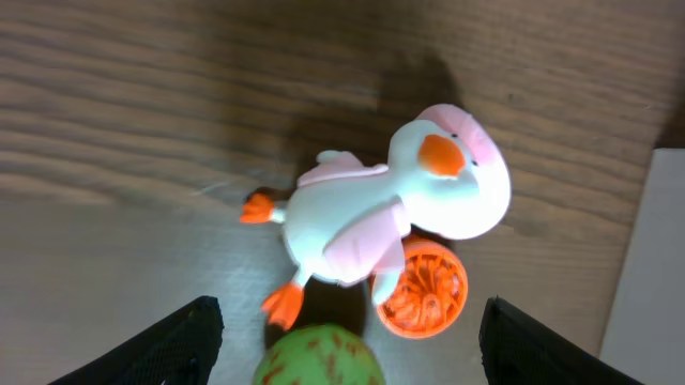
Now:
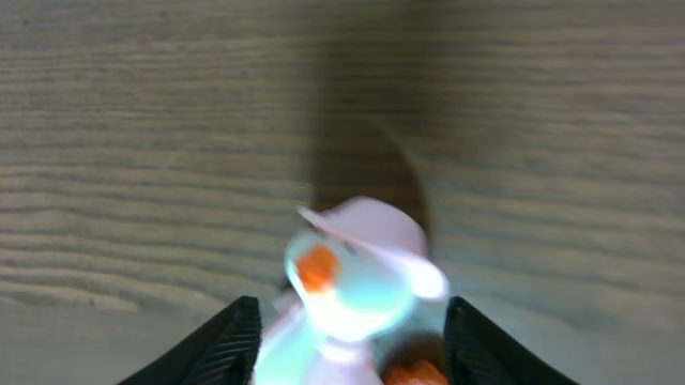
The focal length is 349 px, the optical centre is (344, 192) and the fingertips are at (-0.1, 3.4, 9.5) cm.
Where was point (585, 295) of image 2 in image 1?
[531, 210]
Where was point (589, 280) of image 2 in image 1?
[535, 199]
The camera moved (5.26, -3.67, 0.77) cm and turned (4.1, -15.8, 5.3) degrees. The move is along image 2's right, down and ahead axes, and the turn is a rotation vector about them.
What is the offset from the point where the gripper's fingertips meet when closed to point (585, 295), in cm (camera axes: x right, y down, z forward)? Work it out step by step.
Match in image 1: (531, 210)
Lens distortion: small
Without the rotation = (531, 210) rotated by (-4.1, 15.8, -5.3) degrees = (685, 216)
Shift in x = 685 − 585 = 100 px
Pixels from centre = 685 − 344 = 341 px
Depth = (focal length × move right − pixels from centre × move ahead) / shift = (349 × 5.26 − 341 × 0.77) / 100 = (1835.74 − 262.57) / 100 = 1573.17 / 100 = 15.7 cm
Right of the camera ≈ 11.0 cm
Down from the camera ≈ 4.7 cm
From the fingertips = (right, down, depth) − fingertips = (11.0, 4.7, 15.7) − (-0.1, 3.4, 9.5) = (11.1, 1.3, 6.2) cm
Would the fingertips close on that exact spot? no
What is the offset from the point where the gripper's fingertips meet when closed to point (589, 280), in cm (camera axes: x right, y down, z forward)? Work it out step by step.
Match in image 1: (535, 199)
Lens distortion: small
Without the rotation = (535, 199) rotated by (-4.1, 15.8, -5.3) degrees = (689, 202)
Shift in x = 689 − 589 = 100 px
Pixels from centre = 689 − 344 = 345 px
Depth = (focal length × move right − pixels from centre × move ahead) / shift = (349 × 5.26 − 345 × 0.77) / 100 = (1835.74 − 265.65) / 100 = 1570.09 / 100 = 15.7 cm
Right of the camera ≈ 11.2 cm
Down from the camera ≈ 4.0 cm
From the fingertips = (right, down, depth) − fingertips = (11.2, 4.0, 15.7) − (-0.1, 3.4, 9.5) = (11.3, 0.6, 6.2) cm
Would the fingertips close on that exact spot? no
